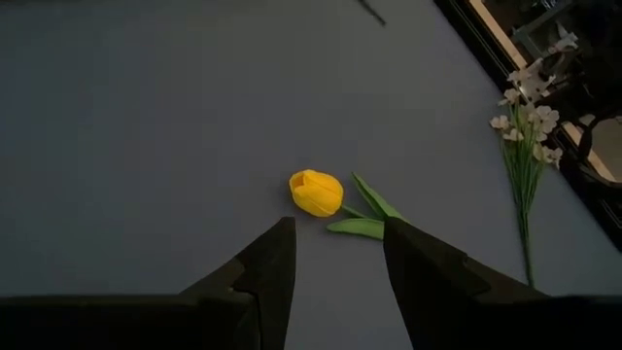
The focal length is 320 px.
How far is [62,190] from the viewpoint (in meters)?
0.19

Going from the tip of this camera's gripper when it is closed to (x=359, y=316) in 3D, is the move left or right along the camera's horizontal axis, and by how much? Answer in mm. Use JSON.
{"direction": "right", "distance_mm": 27}

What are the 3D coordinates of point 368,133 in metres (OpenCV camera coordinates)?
(0.060, -0.047, 0.338)

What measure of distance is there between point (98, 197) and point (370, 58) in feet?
1.07

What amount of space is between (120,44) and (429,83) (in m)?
0.36

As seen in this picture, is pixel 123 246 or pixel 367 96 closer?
pixel 123 246

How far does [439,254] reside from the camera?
76 millimetres

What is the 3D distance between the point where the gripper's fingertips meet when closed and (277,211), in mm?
149

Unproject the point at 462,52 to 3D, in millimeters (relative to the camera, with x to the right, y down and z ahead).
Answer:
(246, -206, 515)

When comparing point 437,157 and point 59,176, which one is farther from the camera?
point 437,157

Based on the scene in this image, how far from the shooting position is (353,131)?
328 mm

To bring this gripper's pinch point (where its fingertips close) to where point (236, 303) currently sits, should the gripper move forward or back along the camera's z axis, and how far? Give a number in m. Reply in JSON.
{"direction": "back", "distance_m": 0.060}

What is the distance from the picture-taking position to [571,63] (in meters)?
0.50

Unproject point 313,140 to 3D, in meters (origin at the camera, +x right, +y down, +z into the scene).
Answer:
(0.000, -0.035, 0.298)

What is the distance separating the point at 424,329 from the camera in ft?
0.25

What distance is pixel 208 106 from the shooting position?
260 millimetres

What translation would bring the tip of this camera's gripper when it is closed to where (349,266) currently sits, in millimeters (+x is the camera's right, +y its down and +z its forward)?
(21, 56, 156)

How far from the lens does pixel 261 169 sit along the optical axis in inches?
10.28

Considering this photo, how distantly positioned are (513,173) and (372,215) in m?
0.28

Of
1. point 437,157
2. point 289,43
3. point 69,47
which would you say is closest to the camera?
point 69,47

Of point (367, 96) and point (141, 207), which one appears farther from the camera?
point (367, 96)

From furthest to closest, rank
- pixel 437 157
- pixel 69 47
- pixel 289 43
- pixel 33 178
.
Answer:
1. pixel 437 157
2. pixel 289 43
3. pixel 69 47
4. pixel 33 178

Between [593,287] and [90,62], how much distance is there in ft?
2.10

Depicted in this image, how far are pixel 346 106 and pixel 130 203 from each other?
22.5 cm

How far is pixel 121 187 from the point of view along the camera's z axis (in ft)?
0.68

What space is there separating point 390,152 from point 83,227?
27.8 centimetres

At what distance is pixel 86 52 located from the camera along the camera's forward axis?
228 mm
